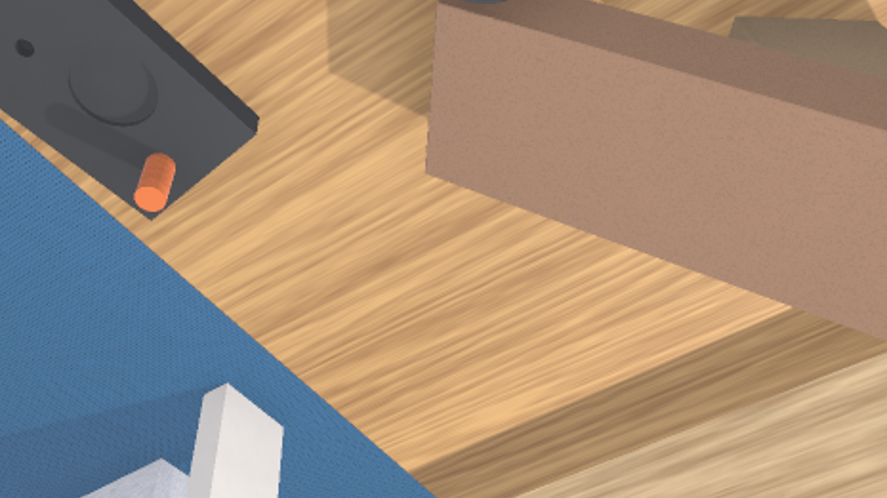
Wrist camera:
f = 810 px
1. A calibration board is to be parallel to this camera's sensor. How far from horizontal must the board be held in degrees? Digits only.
39
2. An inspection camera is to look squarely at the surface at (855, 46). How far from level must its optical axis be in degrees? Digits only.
0
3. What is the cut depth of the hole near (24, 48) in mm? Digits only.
6
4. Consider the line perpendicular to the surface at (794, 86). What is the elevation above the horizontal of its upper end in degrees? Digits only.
0
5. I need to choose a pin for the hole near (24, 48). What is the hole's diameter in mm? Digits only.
8
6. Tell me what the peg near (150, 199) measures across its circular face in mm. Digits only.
14
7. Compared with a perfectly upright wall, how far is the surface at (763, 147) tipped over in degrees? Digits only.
58
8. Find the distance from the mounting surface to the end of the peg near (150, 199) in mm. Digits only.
27
